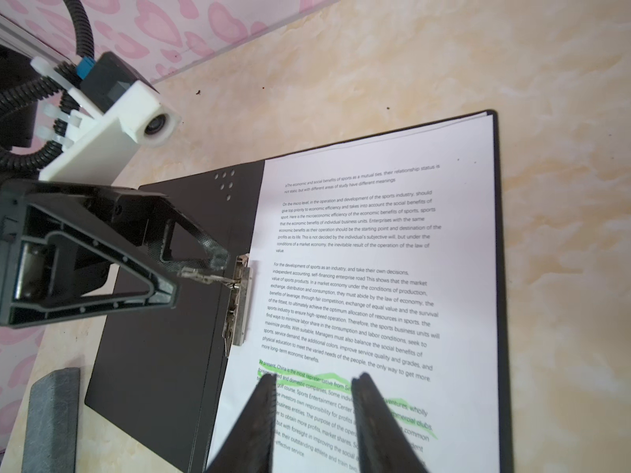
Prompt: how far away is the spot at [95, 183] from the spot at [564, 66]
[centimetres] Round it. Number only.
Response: 34

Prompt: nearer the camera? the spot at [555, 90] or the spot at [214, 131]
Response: spot at [555, 90]

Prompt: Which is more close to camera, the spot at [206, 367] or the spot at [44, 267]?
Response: spot at [44, 267]

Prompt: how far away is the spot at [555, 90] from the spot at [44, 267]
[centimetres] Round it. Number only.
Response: 33

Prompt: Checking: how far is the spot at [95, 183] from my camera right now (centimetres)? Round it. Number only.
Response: 19

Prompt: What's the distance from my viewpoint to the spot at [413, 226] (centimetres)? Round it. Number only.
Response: 20

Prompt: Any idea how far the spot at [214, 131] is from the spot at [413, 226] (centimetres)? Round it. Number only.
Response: 30

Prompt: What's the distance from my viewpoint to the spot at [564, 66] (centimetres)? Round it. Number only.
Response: 18

